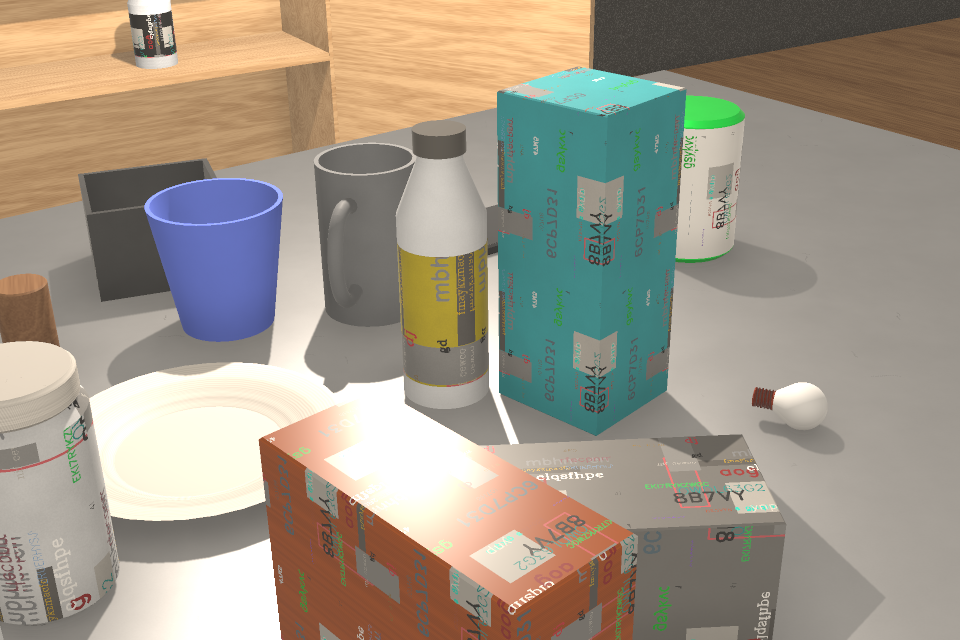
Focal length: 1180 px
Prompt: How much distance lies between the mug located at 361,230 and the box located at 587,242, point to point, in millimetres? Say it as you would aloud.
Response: one hundred ninety-seven millimetres

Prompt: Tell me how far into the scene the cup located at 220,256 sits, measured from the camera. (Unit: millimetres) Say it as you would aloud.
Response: seven hundred forty-three millimetres

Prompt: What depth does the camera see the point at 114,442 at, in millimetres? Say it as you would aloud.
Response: six hundred fifty-eight millimetres

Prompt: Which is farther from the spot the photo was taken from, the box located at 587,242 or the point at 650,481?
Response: the box located at 587,242

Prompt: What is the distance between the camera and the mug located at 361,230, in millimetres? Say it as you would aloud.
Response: seven hundred sixty-five millimetres

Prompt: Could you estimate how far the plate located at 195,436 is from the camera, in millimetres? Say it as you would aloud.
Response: six hundred sixty-five millimetres

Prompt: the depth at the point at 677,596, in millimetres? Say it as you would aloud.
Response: four hundred ninety millimetres

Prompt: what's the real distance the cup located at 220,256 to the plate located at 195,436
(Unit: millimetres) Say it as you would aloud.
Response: one hundred thirty-one millimetres

